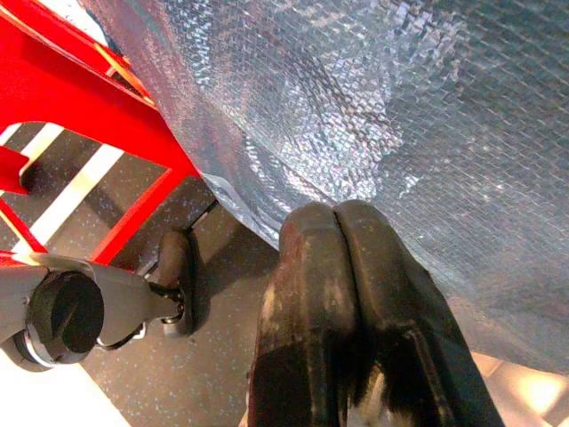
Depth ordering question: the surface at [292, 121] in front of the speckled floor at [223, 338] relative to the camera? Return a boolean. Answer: true
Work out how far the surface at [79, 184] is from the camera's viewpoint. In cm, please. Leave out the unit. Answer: 77.3
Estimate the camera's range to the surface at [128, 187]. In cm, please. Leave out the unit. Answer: 74.5
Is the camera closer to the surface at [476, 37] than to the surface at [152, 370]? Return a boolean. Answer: true
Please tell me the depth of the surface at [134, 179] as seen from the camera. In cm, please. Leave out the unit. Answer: 74.3
